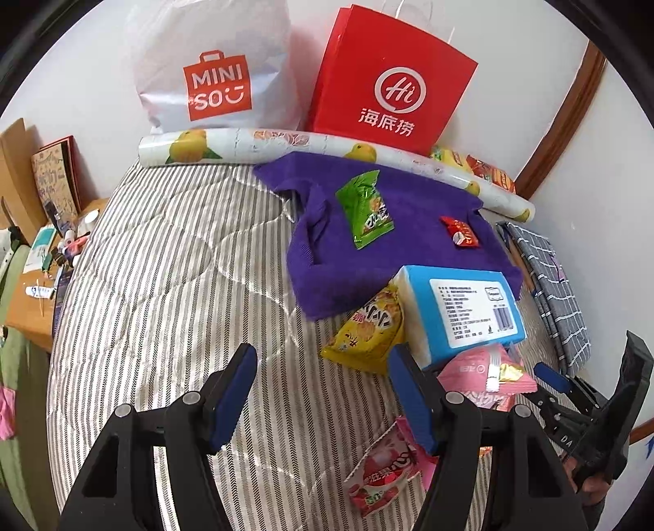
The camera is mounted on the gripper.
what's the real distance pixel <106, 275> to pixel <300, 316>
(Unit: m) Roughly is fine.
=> 0.21 metres
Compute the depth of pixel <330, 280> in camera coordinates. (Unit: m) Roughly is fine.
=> 0.21 metres
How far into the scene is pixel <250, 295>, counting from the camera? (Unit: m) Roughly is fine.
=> 0.22 metres
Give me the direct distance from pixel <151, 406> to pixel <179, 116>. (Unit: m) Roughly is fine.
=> 0.35 metres
